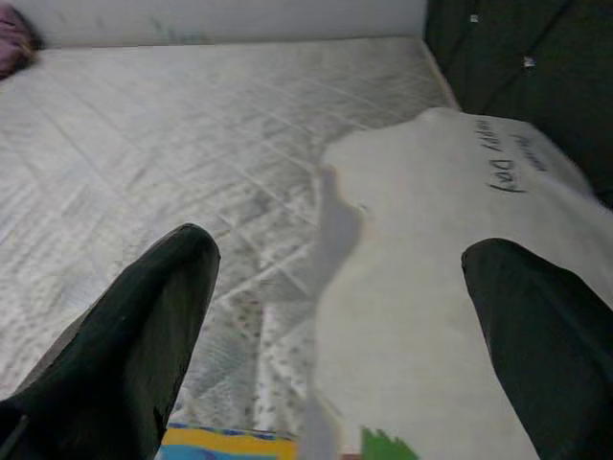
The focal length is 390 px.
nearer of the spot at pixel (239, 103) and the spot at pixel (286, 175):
spot at pixel (286, 175)
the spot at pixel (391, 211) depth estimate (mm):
387
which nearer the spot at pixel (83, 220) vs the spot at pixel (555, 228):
spot at pixel (555, 228)
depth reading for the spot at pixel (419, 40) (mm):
1170
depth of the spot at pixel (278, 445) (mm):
389
